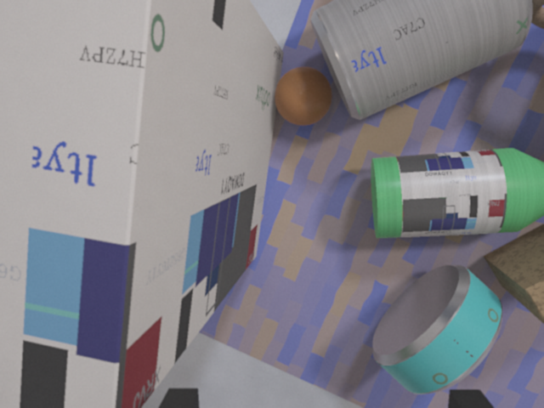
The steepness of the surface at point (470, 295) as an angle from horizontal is 52 deg.
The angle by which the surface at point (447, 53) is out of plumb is 49 deg.
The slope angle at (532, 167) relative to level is 48 deg.
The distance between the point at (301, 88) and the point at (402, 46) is 0.07m.
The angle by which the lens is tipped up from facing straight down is 12 deg.
